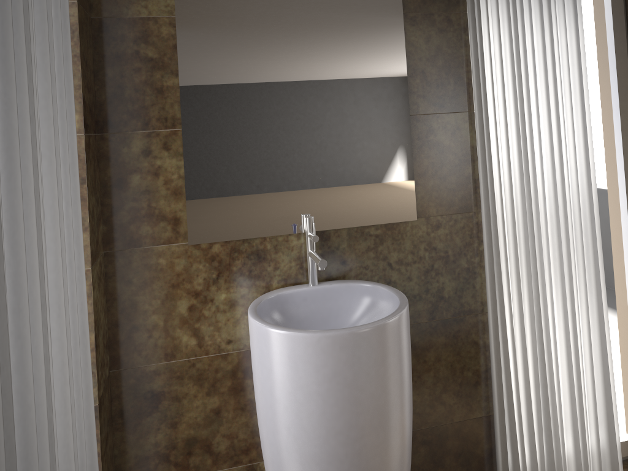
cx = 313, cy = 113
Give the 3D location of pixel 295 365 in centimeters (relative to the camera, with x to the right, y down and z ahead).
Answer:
(-5, 63, 132)

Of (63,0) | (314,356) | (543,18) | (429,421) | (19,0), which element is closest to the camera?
(19,0)

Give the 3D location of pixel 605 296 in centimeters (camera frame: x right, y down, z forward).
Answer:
(108, 68, 196)

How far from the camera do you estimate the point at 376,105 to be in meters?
1.81

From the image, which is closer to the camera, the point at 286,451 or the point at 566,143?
the point at 286,451

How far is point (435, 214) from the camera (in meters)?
1.85

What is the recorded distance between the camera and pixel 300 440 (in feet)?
4.33

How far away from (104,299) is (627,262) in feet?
6.54

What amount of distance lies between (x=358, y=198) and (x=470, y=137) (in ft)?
1.54

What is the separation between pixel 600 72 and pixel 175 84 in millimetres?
1855

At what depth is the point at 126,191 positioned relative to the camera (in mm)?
1623

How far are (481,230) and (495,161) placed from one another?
0.25 m

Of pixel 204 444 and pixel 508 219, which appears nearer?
pixel 204 444

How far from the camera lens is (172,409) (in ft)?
5.34

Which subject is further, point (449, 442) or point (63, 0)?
point (449, 442)

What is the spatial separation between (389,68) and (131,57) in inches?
33.3

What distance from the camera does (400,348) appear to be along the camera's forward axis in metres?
1.39

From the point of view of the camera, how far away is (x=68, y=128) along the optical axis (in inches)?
41.6

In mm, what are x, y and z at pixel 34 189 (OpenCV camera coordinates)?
(-399, 108, 755)

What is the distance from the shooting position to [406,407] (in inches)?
55.4

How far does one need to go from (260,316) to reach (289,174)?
0.44m

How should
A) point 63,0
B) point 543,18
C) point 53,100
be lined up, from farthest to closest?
point 543,18, point 63,0, point 53,100

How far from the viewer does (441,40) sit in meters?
1.88
